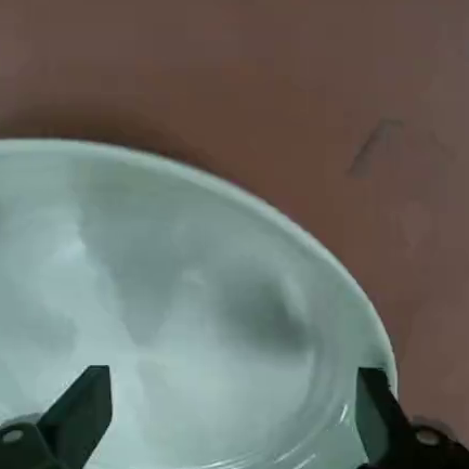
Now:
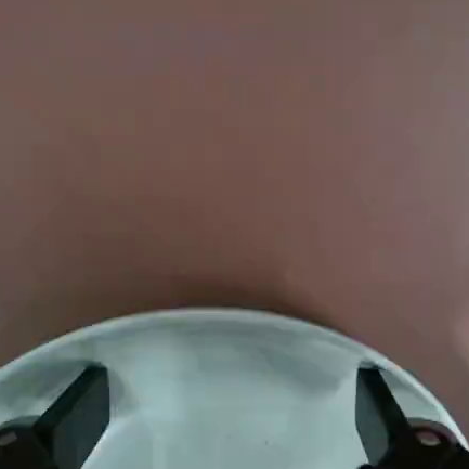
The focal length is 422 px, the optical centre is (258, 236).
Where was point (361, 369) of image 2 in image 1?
on the gripper
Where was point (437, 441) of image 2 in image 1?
on the gripper
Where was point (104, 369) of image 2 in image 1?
on the gripper
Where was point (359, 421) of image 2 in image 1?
on the gripper
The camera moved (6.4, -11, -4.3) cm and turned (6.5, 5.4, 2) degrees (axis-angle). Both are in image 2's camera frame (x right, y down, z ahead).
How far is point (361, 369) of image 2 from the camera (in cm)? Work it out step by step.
In image 1: it moves with the camera, so can't triangulate
Depth ≈ 13.5 cm
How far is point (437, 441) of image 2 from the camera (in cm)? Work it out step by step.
In image 1: it moves with the camera, so can't triangulate
Depth ≈ 9.4 cm
